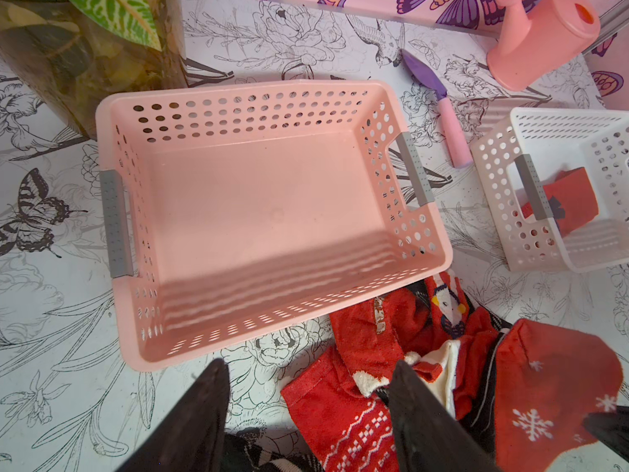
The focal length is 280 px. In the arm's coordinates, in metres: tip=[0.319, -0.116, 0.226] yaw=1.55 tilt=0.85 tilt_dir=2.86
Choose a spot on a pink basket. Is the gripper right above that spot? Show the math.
Pink basket: pixel (270, 222)
Where the gripper would land: (253, 341)
Gap right in the picture ≈ 0.011 m
Gap up in the picture ≈ 0.119 m
Picture right, in the arm's axes = (cos(yaw), sin(yaw)) = (cos(1.55), sin(1.55)) = (0.021, 1.000)
Picture up, in the arm's axes = (-sin(yaw), cos(yaw)) = (-1.000, 0.021)
Move = gap right * picture right + gap up * picture up = 0.011 * (0.021, 1.000) + 0.119 * (-1.000, 0.021) = (-0.119, 0.013) m
Target = tip + move = (0.319, -0.116) + (-0.119, 0.013) = (0.200, -0.103) m
Length of the move = sqrt((-0.119)^2 + 0.013^2) = 0.120 m
Lined up (within 0.02 m)? 0.120 >= 0.02, so no
